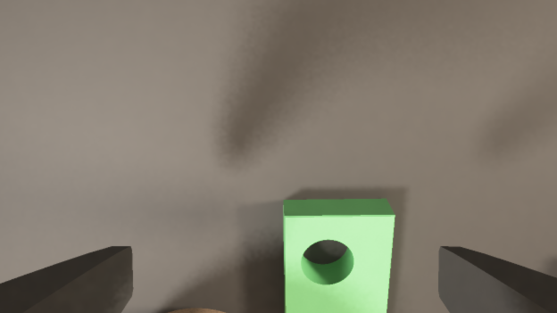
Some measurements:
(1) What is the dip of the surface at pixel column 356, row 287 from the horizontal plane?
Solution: 0 deg.
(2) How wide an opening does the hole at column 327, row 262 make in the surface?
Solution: 2 cm.
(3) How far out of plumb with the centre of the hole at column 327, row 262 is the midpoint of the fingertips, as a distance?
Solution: 3 cm.
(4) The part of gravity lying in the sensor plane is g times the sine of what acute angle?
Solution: 21 deg.
